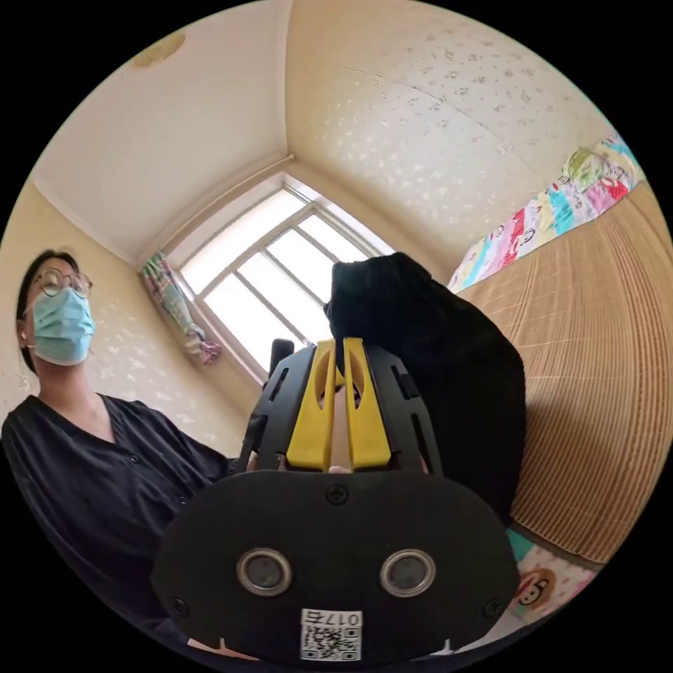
| viewer distance to the point at 340,245 | 2.20 meters. |
| sensor-to-point at 323,289 distance | 2.10 meters. |
| the point at 237,247 observed depth | 2.13 meters. |
| the point at 179,343 depth | 1.66 meters. |
| the point at 323,289 ↔ the point at 179,343 distance | 1.65 meters. |
| distance from the point at 222,350 to the point at 237,247 | 1.34 meters. |
| camera range to the point at 230,283 | 2.07 meters. |
| the point at 202,366 distance from viewpoint | 1.71 meters. |
